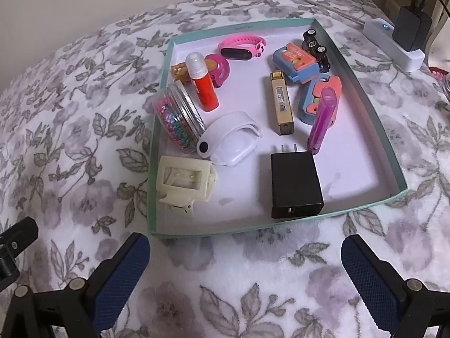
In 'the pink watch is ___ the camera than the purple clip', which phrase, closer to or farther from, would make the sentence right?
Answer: farther from
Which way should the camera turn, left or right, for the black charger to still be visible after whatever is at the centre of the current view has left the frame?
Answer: right
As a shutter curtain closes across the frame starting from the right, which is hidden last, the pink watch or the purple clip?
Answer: the pink watch
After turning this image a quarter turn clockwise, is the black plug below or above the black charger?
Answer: below
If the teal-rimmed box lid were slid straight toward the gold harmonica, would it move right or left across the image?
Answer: left
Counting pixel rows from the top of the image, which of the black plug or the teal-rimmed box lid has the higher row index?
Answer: the teal-rimmed box lid
